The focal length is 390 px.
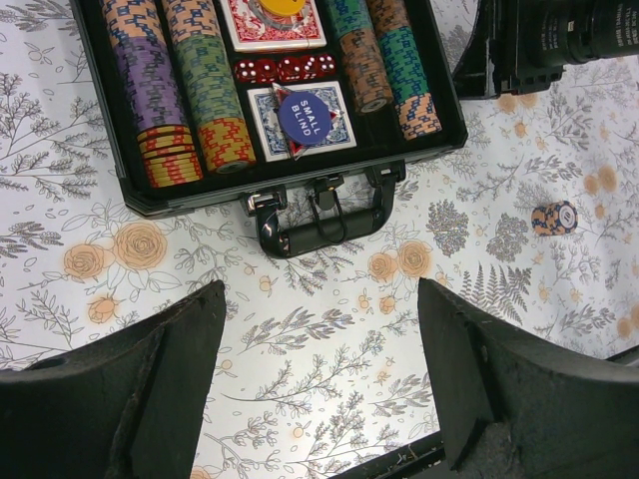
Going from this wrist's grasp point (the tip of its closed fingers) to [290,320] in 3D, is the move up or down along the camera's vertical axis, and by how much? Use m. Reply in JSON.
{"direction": "down", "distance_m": 0.053}

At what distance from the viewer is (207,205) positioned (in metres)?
0.31

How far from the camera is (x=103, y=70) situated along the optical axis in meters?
0.28

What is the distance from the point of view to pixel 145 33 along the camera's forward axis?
0.29 m

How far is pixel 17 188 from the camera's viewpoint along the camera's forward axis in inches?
11.21

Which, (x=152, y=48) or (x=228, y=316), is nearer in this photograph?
(x=152, y=48)

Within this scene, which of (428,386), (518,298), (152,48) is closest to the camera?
(152,48)

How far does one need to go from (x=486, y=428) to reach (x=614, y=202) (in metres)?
0.61

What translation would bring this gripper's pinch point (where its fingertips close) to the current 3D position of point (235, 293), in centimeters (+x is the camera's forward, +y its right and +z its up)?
(18.8, -7.6, -2.6)

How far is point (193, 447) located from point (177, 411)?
21 millimetres

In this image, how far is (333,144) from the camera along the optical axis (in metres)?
0.36

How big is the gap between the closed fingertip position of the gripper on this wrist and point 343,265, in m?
0.23

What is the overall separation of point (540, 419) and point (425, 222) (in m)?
0.37

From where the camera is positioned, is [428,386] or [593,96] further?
[593,96]

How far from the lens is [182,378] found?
0.342ft

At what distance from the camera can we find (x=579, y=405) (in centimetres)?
5.5

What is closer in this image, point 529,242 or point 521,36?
point 521,36

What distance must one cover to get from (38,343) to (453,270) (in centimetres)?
38.2

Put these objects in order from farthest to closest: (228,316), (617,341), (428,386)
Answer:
1. (617,341)
2. (428,386)
3. (228,316)

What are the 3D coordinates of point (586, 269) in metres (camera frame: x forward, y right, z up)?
(0.517, 0.348, -0.039)

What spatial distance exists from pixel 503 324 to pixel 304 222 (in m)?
0.28

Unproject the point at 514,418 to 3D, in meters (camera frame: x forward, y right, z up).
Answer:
(0.074, 0.036, -0.034)

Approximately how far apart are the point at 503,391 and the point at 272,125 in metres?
0.30

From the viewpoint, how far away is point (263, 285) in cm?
34.7

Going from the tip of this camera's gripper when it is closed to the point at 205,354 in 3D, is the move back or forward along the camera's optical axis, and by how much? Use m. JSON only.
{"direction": "back", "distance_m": 0.025}

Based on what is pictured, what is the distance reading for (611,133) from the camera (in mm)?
572

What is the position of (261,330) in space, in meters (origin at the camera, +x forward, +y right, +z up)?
(0.343, -0.056, -0.079)
